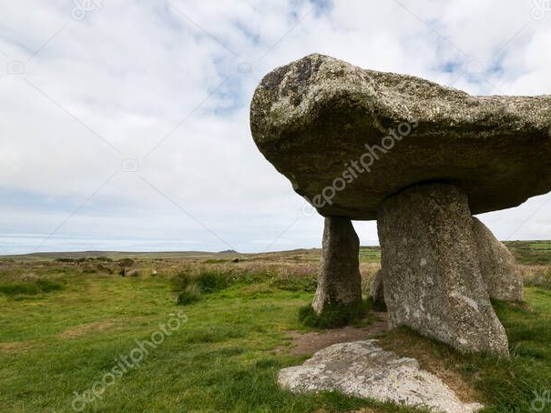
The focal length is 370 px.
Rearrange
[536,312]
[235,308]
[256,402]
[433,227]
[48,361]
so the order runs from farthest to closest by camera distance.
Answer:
[235,308], [536,312], [48,361], [433,227], [256,402]

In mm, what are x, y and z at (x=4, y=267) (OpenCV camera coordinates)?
(-21699, 5032, 31969)

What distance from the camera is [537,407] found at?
4032mm

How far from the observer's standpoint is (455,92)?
197 inches

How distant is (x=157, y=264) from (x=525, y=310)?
37.6 meters

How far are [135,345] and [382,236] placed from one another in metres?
5.94

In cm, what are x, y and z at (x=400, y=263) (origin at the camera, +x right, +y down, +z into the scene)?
(250, 112, 696)

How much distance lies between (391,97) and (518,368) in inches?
168

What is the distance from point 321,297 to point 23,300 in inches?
603

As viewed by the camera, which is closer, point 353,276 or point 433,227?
point 433,227

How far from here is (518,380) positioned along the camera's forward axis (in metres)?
4.55

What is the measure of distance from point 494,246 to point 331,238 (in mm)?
4925

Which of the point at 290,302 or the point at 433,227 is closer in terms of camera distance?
the point at 433,227

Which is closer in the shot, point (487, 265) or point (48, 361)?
point (48, 361)

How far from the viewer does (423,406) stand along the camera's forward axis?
4190mm

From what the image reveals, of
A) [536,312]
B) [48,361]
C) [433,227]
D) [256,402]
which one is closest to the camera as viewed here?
[256,402]

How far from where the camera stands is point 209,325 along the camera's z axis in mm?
10388

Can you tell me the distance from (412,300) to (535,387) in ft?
7.89

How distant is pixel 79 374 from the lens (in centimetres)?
681

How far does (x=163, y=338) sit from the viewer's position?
8.86 m

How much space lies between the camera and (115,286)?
22.0m

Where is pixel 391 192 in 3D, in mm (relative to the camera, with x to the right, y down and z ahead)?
(2393, -286, 7219)

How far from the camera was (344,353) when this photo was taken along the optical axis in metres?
5.96
